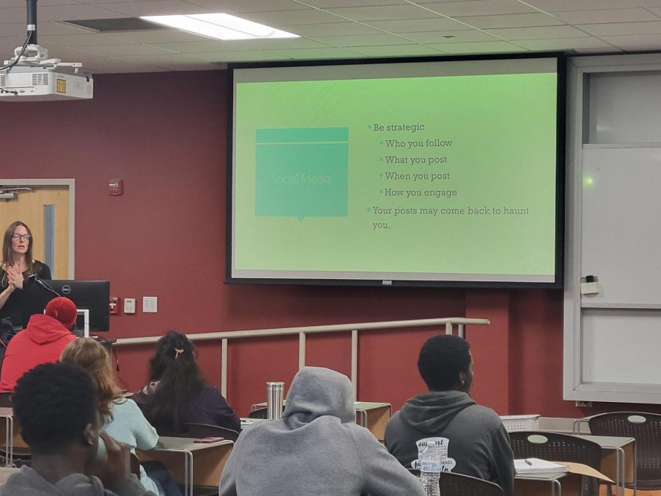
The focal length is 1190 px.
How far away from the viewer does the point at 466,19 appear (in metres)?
7.42

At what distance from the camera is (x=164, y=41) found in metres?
8.27

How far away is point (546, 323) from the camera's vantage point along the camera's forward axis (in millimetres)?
8939

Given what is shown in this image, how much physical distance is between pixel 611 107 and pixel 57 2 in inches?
164

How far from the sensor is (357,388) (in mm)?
8748

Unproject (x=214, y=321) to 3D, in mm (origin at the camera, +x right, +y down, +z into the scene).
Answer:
(-943, 598, 9630)

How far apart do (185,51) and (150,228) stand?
1.76 meters

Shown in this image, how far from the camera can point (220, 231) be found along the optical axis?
965 cm

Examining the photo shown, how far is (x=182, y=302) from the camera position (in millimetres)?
9737

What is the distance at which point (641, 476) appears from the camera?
5507 mm

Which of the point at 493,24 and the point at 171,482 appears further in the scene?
the point at 493,24

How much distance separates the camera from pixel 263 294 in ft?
31.2

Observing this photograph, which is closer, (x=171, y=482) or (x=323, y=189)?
(x=171, y=482)

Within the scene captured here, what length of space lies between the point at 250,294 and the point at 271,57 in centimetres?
191

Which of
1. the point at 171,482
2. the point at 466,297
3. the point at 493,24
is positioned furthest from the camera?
the point at 466,297

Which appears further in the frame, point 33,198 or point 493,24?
point 33,198

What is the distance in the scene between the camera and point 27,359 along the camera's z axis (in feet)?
18.8

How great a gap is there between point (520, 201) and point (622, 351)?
53.3 inches

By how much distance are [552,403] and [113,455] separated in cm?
697

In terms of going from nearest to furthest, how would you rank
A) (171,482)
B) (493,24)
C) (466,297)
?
(171,482)
(493,24)
(466,297)

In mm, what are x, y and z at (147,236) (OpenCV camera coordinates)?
(-1517, -99, 9830)

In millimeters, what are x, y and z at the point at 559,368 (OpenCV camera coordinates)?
(1710, 897, 8932)

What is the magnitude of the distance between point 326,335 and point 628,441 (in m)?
4.23
